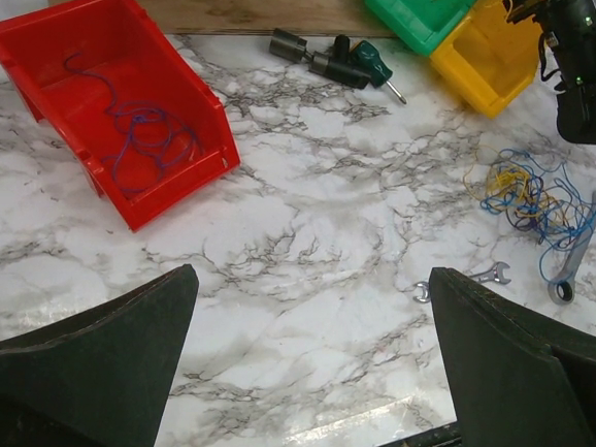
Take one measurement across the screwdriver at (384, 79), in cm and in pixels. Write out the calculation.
Physical size ≈ 9.4 cm
Edge pixels: (357, 45), (403, 103)
Size in the image = √((403 - 357)² + (103 - 45)²) = 74 px
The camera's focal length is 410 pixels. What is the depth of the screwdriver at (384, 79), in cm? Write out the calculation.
Depth = focal length · physical size / size in the image = 410 · 9.4 / 74 = 52.1 cm
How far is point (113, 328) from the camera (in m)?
0.09
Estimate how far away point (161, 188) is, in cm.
34.8
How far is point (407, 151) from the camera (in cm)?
51.9
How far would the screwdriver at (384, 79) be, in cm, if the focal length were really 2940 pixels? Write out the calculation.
Depth = focal length · physical size / size in the image = 2940 · 9.4 / 74 = 373.5 cm
